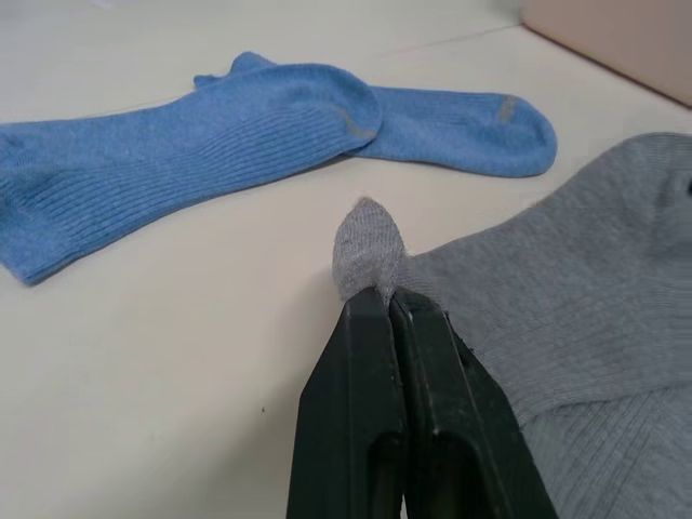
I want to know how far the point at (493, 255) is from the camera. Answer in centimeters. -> 16.3 cm
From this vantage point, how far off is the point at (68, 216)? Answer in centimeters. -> 16.6 cm
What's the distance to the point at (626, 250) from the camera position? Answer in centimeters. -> 17.2 cm
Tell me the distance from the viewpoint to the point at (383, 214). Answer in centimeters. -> 11.7 cm
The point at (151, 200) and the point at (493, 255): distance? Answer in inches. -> 5.5 in
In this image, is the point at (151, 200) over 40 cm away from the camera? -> No
